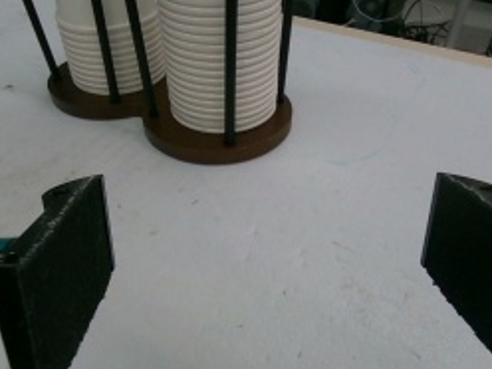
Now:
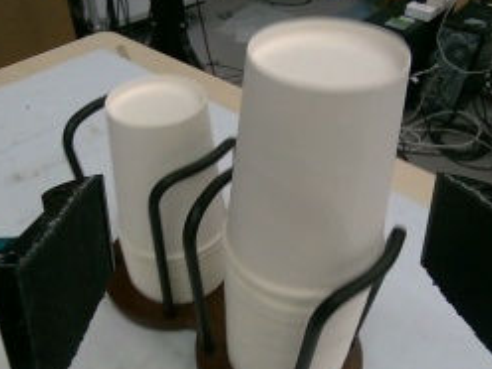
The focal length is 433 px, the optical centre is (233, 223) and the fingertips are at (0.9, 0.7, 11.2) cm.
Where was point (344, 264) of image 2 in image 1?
out of view
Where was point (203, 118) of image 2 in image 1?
out of view
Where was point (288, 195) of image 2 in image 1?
out of view
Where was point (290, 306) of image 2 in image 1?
out of view
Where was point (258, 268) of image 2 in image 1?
out of view
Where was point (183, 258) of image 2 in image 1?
[127, 29]
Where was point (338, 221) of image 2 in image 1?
out of view
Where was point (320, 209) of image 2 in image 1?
out of view
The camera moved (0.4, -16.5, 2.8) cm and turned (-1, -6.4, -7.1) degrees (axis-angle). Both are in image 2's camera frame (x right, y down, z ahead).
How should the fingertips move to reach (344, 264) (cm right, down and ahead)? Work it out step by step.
Match in image 1: out of view, so can't triangulate
Depth by eye ≈ 17.4 cm
Right of the camera = (x - centre x) · depth / focal length = (344 - 233) · 17.4 / 433 = 4.5 cm
Down from the camera = (y - centre y) · depth / focal length = (264 - 223) · 17.4 / 433 = 1.6 cm
From the fingertips = (right, down, depth) - fingertips = (4.5, 1.6, 17.4) - (0.9, 0.7, 11.2) = (3.6, 0.9, 6.2) cm
Between the fingers? no
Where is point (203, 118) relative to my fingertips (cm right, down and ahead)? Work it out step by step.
Match in image 1: out of view, so can't triangulate
Depth by eye ≈ 22.9 cm
Right of the camera = (x - centre x) · depth / focal length = (203 - 233) · 22.9 / 433 = -1.6 cm
Down from the camera = (y - centre y) · depth / focal length = (118 - 223) · 22.9 / 433 = -5.6 cm
From the fingertips = (right, down, depth) - fingertips = (-1.6, -5.6, 22.9) - (0.9, 0.7, 11.2) = (-2.5, -6.3, 11.7) cm
Between the fingers? no
